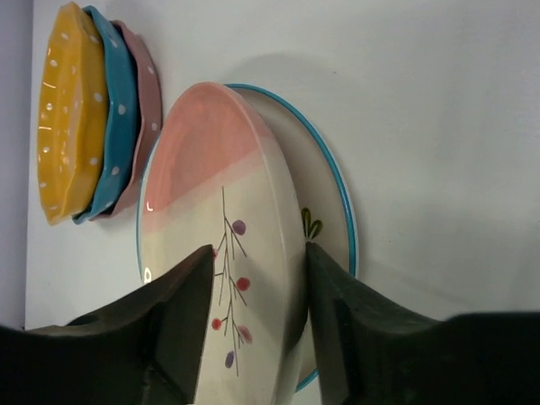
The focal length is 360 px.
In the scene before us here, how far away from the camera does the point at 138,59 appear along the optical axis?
11.29 inches

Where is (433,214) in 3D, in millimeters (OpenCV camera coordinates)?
(75, 6, 161)

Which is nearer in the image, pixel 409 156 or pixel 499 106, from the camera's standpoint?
pixel 499 106

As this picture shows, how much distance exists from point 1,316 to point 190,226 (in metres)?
0.554

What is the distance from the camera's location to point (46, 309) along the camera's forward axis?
51.9cm

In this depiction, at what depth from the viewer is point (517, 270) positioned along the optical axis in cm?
14.0

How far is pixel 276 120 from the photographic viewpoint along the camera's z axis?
21.9 centimetres

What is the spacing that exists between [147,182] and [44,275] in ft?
1.224

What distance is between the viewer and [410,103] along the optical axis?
0.168m

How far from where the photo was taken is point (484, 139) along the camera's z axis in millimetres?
148

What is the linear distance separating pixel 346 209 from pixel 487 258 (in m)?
0.067

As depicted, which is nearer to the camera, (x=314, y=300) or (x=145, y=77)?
(x=314, y=300)

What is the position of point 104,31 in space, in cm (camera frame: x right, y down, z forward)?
(-12.6, -13.1, 27.2)

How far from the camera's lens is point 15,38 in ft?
1.752

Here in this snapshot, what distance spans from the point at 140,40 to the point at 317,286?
0.286m

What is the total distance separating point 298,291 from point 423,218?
7.3cm

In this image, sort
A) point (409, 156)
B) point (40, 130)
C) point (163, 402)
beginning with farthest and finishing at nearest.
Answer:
point (40, 130)
point (409, 156)
point (163, 402)

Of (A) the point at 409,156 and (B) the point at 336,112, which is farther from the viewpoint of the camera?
(B) the point at 336,112

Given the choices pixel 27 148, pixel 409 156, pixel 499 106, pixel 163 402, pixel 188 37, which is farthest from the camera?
pixel 27 148

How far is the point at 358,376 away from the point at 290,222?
8.4 centimetres

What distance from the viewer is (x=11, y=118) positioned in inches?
21.56

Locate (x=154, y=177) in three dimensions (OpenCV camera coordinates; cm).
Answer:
(-8.5, -1.8, 26.1)

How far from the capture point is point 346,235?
18.7 cm
